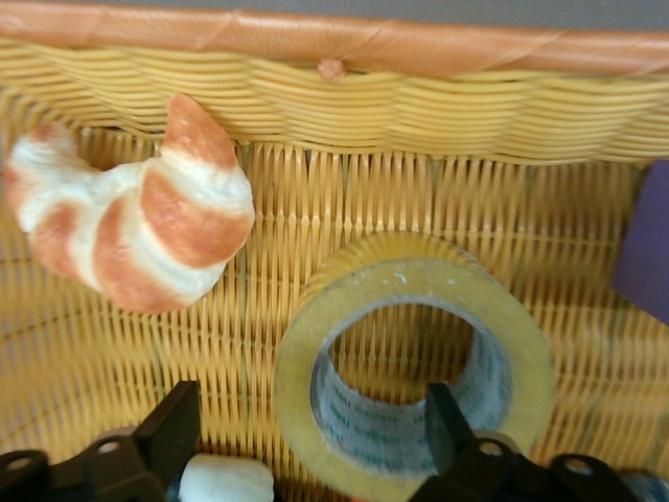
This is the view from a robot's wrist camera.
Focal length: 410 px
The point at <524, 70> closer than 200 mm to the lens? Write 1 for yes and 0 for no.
1
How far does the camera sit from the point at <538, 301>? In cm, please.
approximately 19.7 cm
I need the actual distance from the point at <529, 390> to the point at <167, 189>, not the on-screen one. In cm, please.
approximately 15.9 cm
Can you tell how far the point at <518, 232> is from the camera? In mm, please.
approximately 189 mm
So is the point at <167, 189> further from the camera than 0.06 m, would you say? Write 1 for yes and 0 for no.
1
